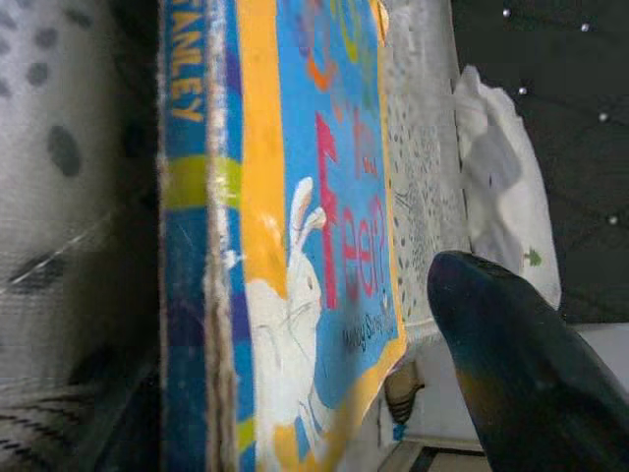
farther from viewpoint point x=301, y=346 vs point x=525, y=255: Point x=525, y=255.
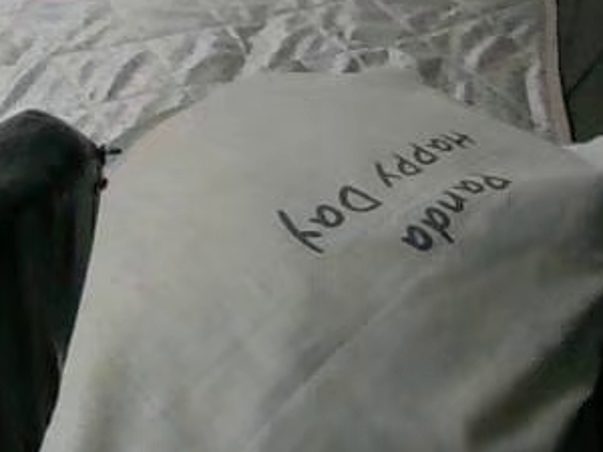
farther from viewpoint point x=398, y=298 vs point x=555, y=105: Point x=555, y=105.
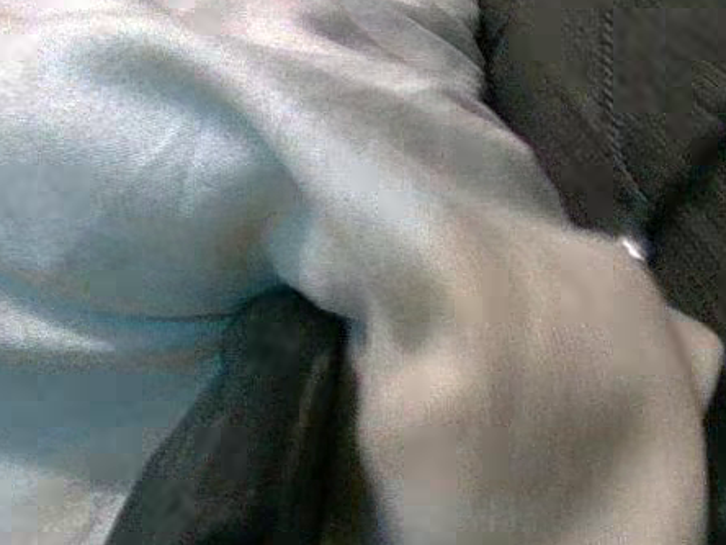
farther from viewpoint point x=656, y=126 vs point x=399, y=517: Point x=656, y=126.
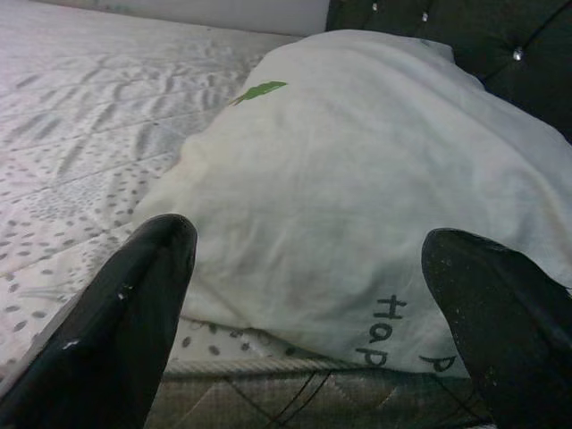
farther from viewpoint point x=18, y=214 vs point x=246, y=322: Point x=18, y=214.
